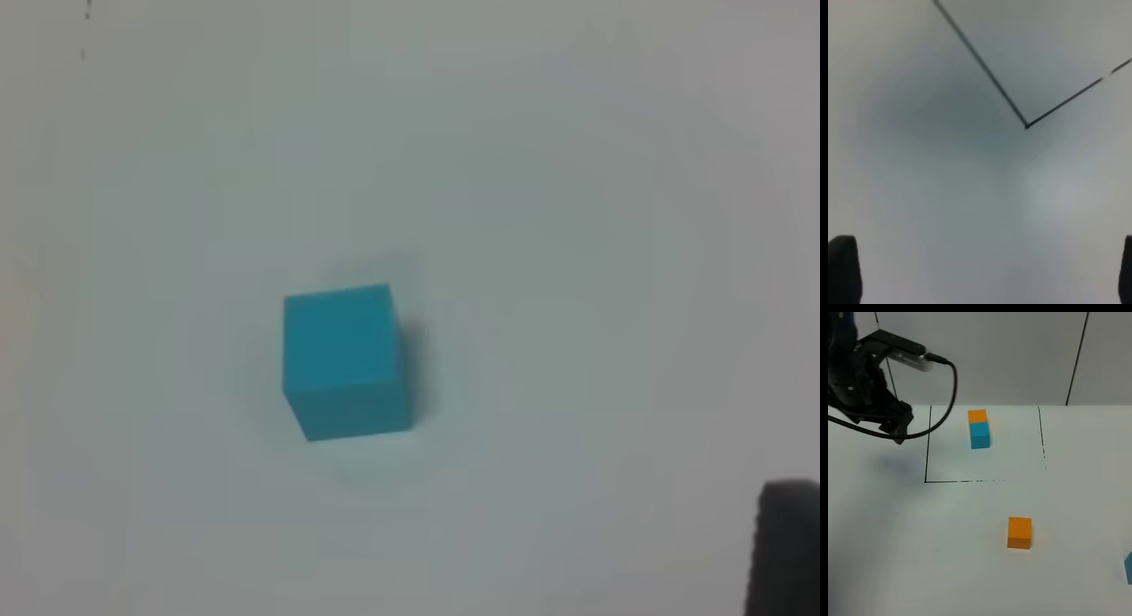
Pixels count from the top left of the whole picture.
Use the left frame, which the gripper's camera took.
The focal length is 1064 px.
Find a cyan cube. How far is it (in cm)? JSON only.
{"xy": [348, 360], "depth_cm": 37.2}
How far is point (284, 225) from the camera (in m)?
0.47
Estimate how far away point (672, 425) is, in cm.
37.9
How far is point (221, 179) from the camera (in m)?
0.49
